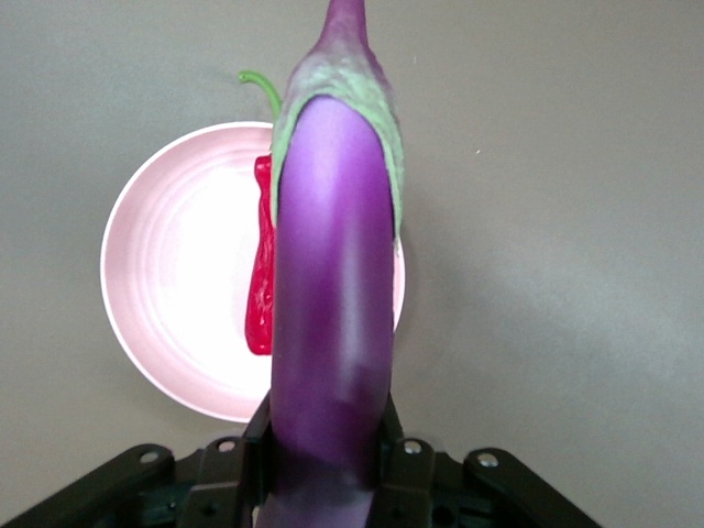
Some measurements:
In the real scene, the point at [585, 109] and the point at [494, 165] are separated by 7.2cm, point to point.
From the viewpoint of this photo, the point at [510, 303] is 30.6cm away.
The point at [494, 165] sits 29.4cm from the camera.
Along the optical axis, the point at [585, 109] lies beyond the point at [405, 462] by 18.0cm.
